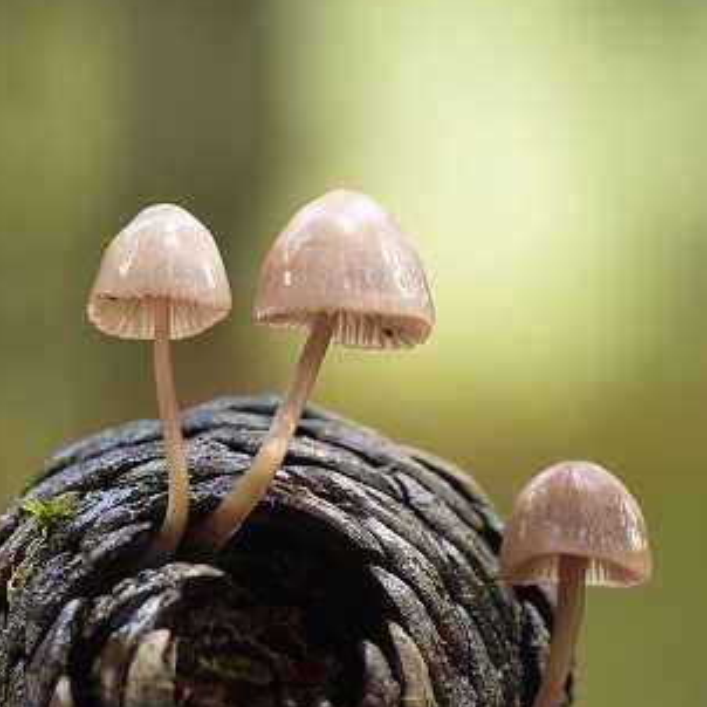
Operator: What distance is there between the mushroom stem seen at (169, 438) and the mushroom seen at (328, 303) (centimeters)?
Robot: roughly 1.3 centimeters
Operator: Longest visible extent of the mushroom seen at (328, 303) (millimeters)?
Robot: roughly 22 millimeters
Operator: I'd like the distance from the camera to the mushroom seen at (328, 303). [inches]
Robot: roughly 4.3 inches
